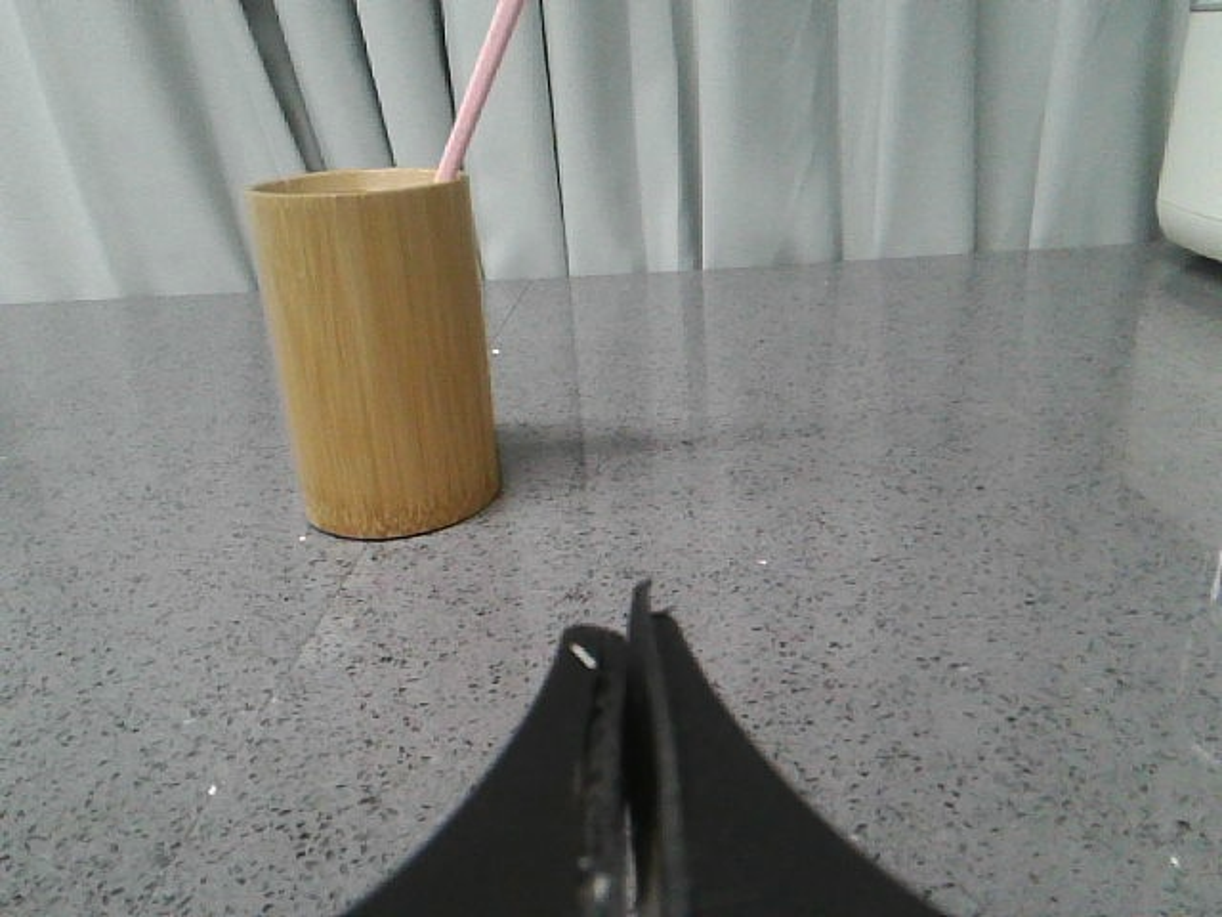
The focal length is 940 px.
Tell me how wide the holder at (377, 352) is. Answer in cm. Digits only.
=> 7.7
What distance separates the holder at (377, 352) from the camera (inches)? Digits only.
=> 13.2
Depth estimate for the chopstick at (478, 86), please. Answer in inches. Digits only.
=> 13.2
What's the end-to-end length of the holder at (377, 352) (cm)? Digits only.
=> 15.1
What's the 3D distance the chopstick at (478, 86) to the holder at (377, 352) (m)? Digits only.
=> 0.101
